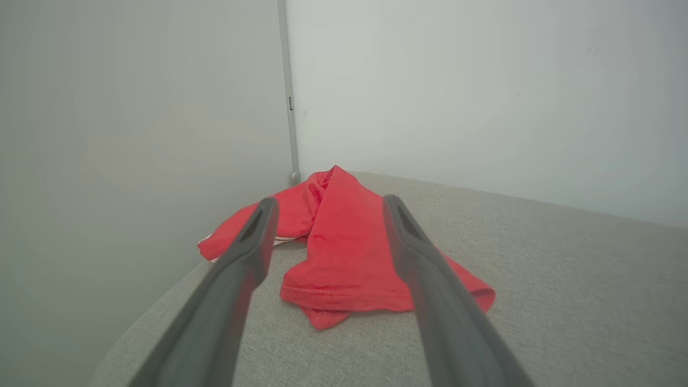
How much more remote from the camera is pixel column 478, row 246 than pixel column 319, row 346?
Depth difference is 10.0 cm.
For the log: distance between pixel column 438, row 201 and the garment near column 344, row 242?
I get 21.9 cm.
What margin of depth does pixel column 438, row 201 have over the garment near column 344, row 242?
Pixel column 438, row 201 sits 15.2 cm further back.
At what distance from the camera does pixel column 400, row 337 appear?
Around 22.8 cm.
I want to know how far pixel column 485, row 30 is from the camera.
The camera is 52.0 cm from pixel column 485, row 30.
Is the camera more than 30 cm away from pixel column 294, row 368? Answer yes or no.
no
